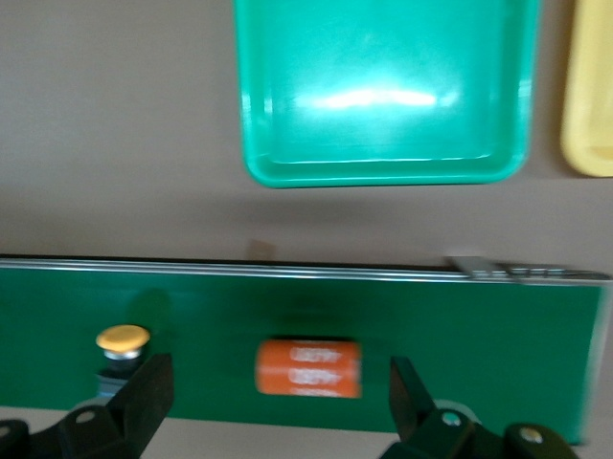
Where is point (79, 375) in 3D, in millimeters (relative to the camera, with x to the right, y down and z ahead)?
(-222, 140, 355)

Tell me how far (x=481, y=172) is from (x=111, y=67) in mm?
365

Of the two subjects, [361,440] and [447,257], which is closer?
[447,257]

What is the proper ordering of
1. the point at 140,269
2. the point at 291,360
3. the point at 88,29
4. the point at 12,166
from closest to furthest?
1. the point at 291,360
2. the point at 140,269
3. the point at 88,29
4. the point at 12,166

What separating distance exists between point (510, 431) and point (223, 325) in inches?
10.54

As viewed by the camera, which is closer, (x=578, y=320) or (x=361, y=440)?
(x=578, y=320)

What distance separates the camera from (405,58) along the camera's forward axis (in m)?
0.334

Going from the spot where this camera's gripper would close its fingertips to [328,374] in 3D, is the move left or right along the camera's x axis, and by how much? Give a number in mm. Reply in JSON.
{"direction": "right", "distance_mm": 25}

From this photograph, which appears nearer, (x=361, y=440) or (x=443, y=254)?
(x=443, y=254)

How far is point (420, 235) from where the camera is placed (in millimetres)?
366

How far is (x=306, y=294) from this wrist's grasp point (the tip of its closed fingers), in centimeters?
15.3

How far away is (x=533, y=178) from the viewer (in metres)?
0.344

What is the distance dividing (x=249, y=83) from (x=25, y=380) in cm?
36.1

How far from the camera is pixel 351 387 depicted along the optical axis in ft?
0.925

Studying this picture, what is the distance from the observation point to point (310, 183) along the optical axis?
0.344m

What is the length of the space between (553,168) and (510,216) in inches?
2.21

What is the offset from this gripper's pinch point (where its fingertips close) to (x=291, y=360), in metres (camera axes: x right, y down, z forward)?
(-0.003, 0.041, 0.124)

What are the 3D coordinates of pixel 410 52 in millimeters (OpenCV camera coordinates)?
(92, -162, 333)

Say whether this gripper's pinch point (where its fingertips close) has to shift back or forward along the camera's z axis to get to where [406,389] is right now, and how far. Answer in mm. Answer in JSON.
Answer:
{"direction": "back", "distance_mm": 43}

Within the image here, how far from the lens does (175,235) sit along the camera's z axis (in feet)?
1.281

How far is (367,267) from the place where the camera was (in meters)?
0.377

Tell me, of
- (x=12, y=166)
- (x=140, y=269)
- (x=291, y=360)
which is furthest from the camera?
(x=12, y=166)

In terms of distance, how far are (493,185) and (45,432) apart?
14.33 inches

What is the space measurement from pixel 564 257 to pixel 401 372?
1.028ft

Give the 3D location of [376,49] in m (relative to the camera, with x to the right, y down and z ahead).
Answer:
(0.062, -0.166, 0.335)

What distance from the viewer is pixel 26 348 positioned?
35.4 cm

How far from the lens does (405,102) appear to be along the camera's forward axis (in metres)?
0.342
